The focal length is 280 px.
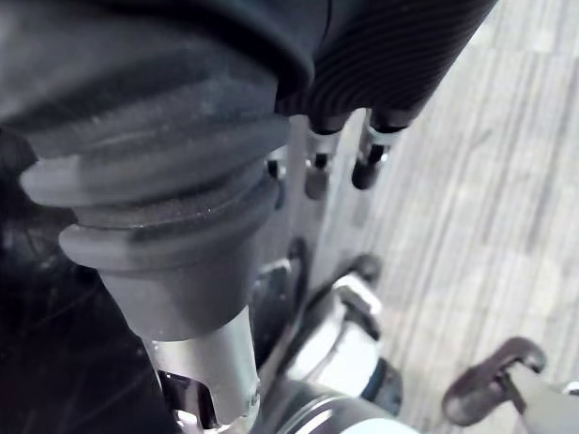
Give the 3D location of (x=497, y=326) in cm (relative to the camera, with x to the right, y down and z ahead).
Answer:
(38.3, 20.3, 53.2)

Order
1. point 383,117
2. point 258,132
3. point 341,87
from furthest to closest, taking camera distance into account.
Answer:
point 383,117 → point 341,87 → point 258,132

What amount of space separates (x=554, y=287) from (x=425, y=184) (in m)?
0.288

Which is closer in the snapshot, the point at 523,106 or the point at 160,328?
the point at 160,328

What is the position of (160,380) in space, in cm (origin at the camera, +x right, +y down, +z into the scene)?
(-3.2, 4.1, 6.9)

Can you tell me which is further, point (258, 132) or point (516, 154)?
point (516, 154)

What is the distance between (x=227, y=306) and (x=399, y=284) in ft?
1.891

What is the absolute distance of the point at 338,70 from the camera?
7.8cm

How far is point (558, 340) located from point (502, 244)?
0.189 meters

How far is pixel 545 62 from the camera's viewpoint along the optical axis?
1.918 ft

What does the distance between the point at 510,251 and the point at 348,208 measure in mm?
308

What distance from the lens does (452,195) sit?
0.584 meters

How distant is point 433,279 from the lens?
565 millimetres

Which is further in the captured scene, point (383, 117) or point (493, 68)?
point (493, 68)

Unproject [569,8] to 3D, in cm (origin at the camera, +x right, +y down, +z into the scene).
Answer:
(57.1, -42.6, 58.6)

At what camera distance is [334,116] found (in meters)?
0.109

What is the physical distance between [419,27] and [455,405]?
58.1 cm

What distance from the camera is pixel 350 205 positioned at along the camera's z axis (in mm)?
621

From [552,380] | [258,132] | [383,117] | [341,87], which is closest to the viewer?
[258,132]

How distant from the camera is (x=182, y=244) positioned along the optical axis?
51mm

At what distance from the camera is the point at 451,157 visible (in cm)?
59.6

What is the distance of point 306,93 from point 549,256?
65.7 centimetres

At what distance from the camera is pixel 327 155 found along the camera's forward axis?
153mm
